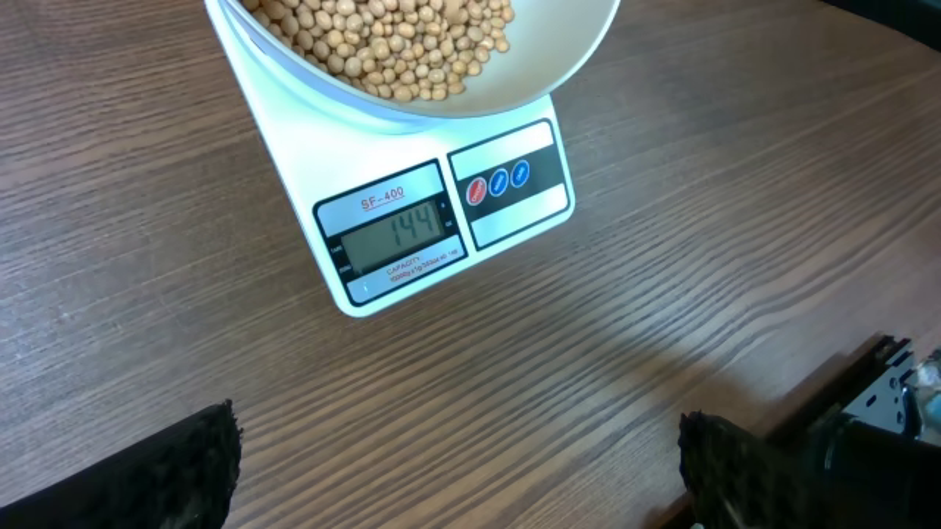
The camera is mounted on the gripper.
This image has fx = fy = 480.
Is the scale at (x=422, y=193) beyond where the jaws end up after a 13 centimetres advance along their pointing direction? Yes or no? yes
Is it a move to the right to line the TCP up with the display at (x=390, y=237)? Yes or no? no
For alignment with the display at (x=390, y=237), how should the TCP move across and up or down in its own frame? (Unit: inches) left 1.6 inches; down 0.8 inches
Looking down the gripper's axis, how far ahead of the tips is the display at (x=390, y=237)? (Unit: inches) roughly 6.0 inches
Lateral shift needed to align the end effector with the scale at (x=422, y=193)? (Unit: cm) left 2.5 centimetres
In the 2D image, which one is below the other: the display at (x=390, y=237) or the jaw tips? the jaw tips
